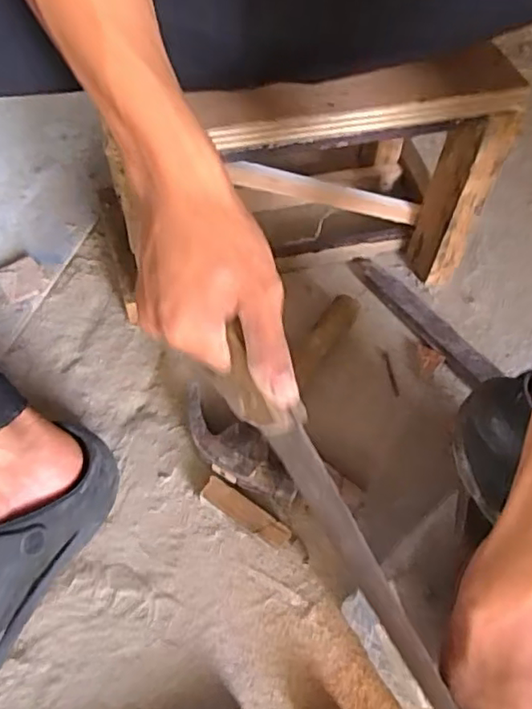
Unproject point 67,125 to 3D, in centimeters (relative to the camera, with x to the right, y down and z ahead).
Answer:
(-24.9, -28.6, 79.8)

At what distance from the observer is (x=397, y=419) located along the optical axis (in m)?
0.558

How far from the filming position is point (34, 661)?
42.6 cm

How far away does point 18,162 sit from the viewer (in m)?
0.758

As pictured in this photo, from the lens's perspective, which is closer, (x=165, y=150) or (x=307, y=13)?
(x=165, y=150)

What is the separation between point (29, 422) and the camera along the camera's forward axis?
0.434 metres

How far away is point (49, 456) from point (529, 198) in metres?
0.622

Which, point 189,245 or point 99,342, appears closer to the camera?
point 189,245

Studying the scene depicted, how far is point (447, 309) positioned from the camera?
0.643m

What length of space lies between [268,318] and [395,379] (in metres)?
0.284

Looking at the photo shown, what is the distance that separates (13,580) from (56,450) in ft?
0.304

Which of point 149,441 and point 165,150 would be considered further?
point 149,441

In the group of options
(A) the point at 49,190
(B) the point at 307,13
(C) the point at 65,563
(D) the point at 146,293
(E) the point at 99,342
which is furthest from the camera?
(A) the point at 49,190

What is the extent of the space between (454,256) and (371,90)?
20.4 cm

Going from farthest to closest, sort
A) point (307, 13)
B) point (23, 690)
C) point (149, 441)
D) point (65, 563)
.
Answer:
point (149, 441) → point (65, 563) → point (23, 690) → point (307, 13)

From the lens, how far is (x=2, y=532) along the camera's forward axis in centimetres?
39.7

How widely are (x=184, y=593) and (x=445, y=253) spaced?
400mm

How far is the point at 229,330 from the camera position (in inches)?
13.58

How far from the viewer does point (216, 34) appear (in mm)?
401

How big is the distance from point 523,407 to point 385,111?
24.9 centimetres

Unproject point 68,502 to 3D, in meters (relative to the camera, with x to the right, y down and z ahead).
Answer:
(-0.141, 0.106, 0.434)

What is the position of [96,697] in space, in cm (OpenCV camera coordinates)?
(-11.8, 23.9, 41.3)

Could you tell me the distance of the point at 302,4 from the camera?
14.64 inches
